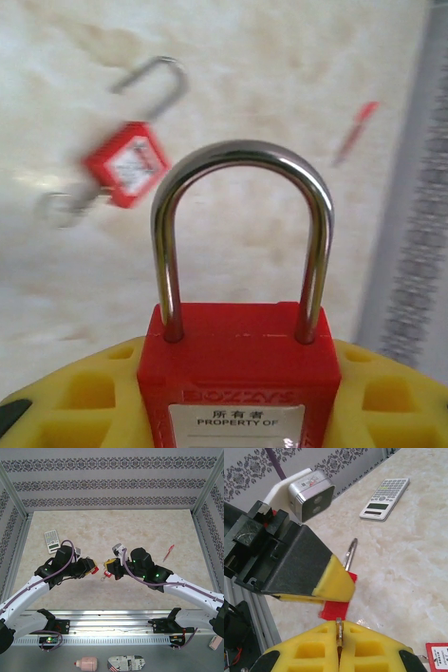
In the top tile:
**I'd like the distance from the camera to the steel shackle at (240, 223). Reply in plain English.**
Depth: 14.6 inches.

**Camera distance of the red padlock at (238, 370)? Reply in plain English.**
About 2.8 inches.

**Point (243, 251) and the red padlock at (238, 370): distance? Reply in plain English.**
Somewhere around 12.3 inches.

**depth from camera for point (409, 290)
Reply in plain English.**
Close to 27.5 inches.

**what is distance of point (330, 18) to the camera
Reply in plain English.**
That's 16.7 inches.

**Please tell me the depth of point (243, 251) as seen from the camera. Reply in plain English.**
Close to 15.0 inches.

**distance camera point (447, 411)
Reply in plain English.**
I'd estimate 2.4 inches.

